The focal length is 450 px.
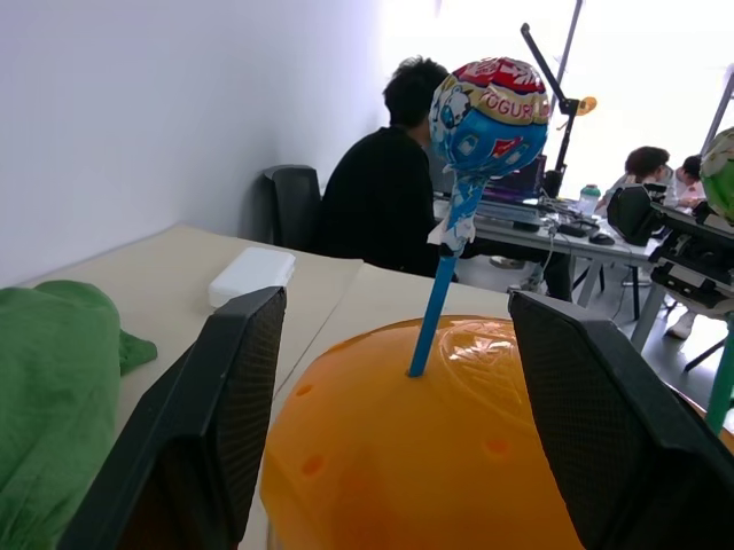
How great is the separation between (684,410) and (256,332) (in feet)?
0.214

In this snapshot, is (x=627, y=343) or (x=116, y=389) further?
(x=116, y=389)

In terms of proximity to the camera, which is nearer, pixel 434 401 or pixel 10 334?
pixel 434 401

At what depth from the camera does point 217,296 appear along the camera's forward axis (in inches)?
23.85

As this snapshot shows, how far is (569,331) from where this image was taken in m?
0.075

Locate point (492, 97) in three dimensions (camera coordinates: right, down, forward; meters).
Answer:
(0.032, -0.046, 0.115)

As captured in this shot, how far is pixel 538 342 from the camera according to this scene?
89 millimetres

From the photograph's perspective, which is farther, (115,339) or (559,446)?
(115,339)

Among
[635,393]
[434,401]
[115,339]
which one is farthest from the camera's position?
[115,339]

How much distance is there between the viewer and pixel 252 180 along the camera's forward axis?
3.524ft

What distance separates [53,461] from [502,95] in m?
0.299

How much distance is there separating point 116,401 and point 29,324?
78 millimetres

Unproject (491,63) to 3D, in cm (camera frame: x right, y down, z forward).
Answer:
(3.3, -5.7, 11.8)

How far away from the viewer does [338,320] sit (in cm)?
61.2

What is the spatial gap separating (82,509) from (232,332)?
0.029 meters

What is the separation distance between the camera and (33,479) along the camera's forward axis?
243 mm

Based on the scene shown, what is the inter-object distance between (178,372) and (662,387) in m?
0.069

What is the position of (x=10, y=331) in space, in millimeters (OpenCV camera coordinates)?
(-232, 35, 290)

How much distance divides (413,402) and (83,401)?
0.261m

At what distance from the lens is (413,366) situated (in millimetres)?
138

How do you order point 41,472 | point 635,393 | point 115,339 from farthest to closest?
1. point 115,339
2. point 41,472
3. point 635,393

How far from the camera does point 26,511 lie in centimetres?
23.1

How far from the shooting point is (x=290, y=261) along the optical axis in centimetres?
72.8
